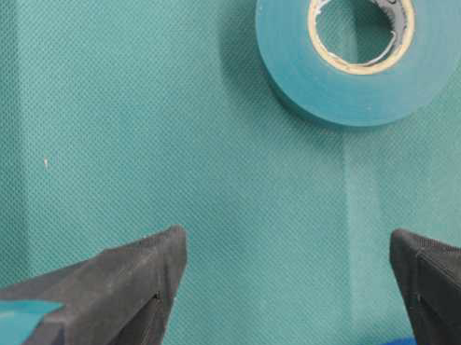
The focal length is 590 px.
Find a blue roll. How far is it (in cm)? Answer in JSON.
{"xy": [377, 92], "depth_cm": 20.6}
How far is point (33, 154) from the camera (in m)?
0.21
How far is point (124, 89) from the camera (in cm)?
21.7
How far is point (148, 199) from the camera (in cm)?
21.8
